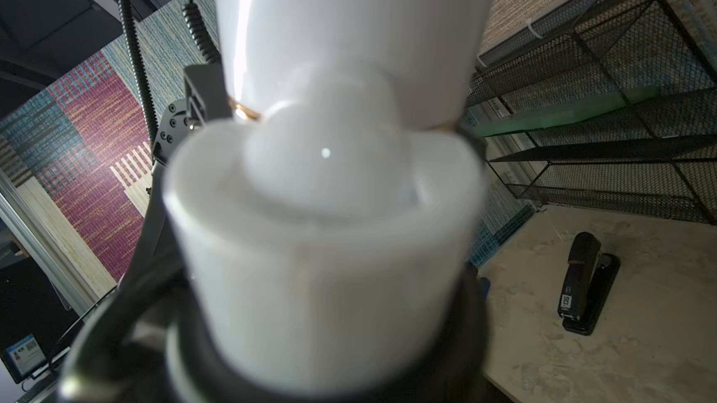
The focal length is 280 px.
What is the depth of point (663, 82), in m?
0.415
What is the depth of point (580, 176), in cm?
61.9
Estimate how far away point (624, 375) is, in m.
0.362
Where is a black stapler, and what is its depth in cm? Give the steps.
Location: (592, 271)
Edge pixels: (568, 331), (600, 243)
Size in the image = √((600 − 568)² + (331 − 243)²) = 94 px
Actual size ≈ 15.2 cm
Depth = focal length × actual size ÷ size in the image = 280 × 15.2 ÷ 94 = 45.3 cm
